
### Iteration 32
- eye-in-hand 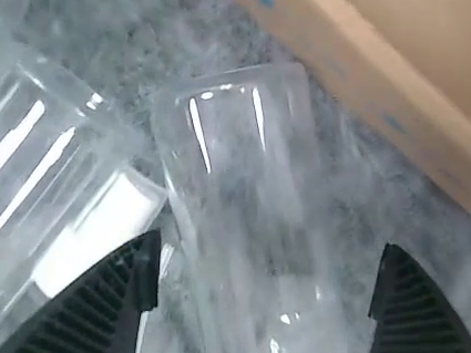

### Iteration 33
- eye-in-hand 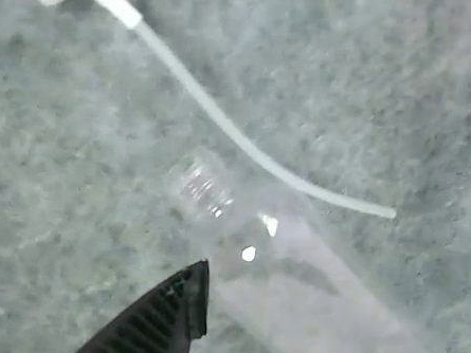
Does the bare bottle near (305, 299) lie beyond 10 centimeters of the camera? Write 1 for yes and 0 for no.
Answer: 1
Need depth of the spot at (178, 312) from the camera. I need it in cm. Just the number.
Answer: 11.1
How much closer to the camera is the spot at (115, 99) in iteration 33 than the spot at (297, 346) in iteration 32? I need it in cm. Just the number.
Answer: 2.5
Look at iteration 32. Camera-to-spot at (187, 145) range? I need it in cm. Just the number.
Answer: 16.1
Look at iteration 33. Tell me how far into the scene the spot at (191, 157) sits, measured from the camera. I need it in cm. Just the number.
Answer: 15.9
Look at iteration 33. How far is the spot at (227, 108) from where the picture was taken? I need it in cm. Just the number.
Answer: 15.6
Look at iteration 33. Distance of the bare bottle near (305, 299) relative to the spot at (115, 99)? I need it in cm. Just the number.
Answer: 10.1
